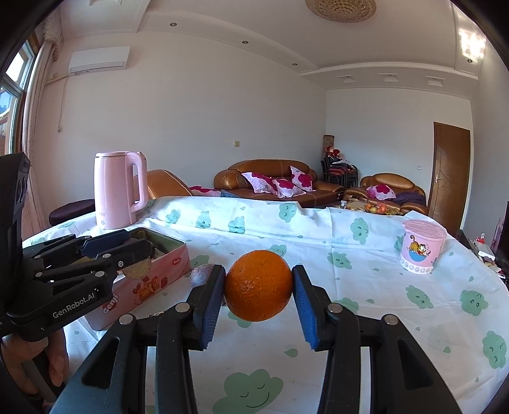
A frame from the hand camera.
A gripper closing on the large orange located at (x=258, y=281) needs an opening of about 1.5 inches.
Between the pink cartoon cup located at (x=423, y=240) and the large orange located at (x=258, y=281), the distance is 13.2 inches.
